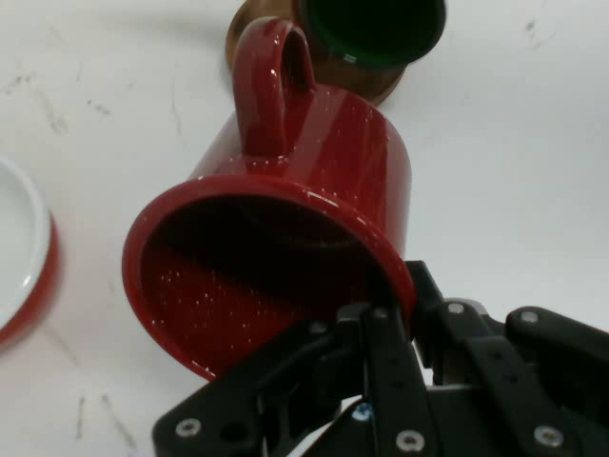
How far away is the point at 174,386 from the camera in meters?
0.369

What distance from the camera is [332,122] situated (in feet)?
0.603

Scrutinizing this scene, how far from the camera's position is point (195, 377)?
0.371 m

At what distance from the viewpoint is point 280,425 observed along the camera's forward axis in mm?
128

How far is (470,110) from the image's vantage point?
1.395ft

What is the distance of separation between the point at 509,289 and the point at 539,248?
3.6 cm

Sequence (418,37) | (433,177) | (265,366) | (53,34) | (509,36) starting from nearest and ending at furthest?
1. (265,366)
2. (418,37)
3. (433,177)
4. (509,36)
5. (53,34)

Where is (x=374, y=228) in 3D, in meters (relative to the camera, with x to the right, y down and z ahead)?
(0.018, 0.000, 0.151)

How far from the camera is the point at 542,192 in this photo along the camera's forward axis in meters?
0.395

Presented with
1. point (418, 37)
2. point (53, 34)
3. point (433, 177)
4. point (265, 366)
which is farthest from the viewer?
point (53, 34)

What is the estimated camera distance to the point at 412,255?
387 mm

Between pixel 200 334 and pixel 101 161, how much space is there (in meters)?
0.273

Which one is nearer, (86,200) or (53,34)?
(86,200)

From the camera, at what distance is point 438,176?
40.7 centimetres

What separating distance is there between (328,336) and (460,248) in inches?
10.36

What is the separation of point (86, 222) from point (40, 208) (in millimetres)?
67

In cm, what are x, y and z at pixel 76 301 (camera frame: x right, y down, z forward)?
(-15.7, 5.1, 39.8)

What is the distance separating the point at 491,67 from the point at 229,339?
1.065ft

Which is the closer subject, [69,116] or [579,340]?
[579,340]

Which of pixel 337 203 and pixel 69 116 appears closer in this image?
pixel 337 203

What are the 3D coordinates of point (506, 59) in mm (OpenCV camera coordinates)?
(153, -128, 440)

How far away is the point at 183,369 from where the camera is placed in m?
0.373

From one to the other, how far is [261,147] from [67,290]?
0.967 feet
